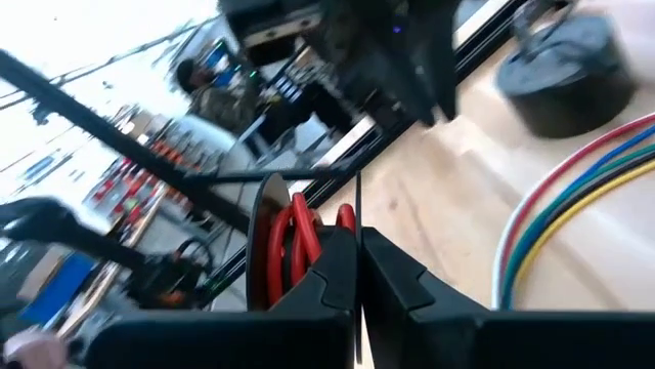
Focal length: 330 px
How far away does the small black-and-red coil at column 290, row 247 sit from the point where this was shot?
11.5 centimetres
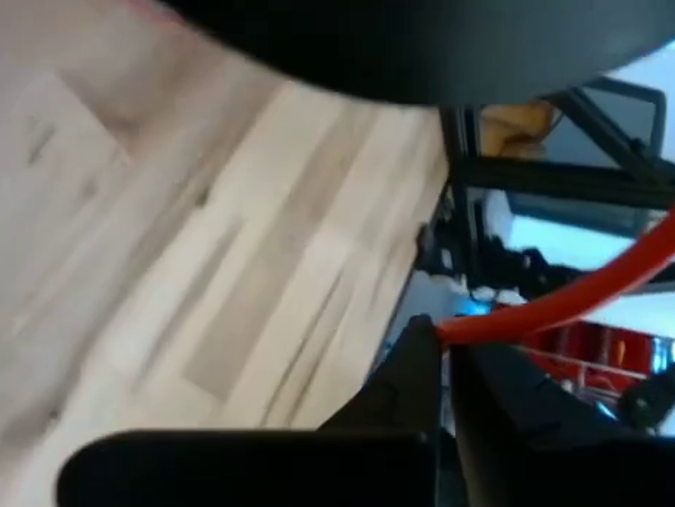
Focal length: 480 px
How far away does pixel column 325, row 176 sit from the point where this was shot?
31.8 centimetres
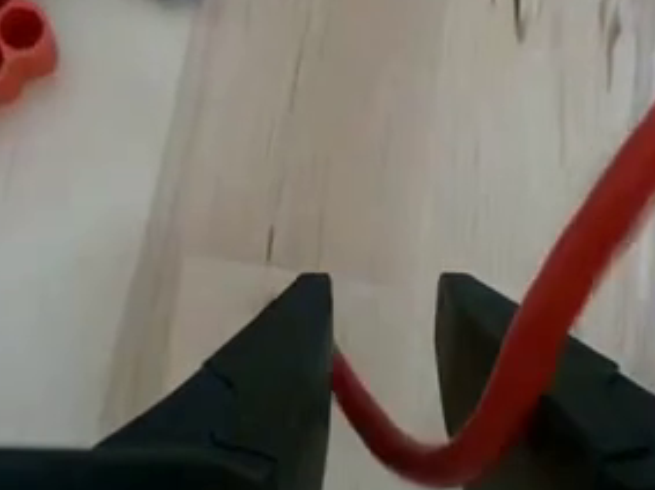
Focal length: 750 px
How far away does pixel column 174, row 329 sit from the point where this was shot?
13.4 centimetres
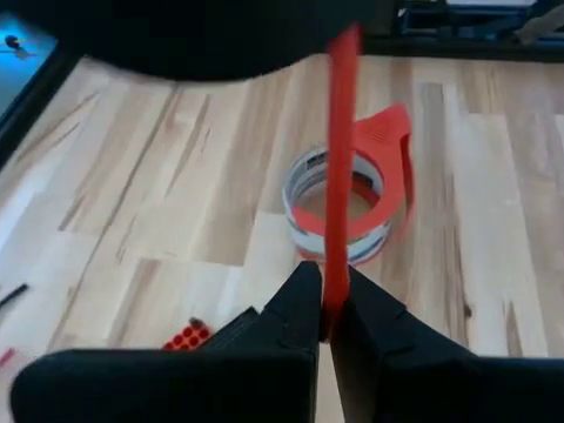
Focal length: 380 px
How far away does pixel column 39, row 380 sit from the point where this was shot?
3.5 centimetres
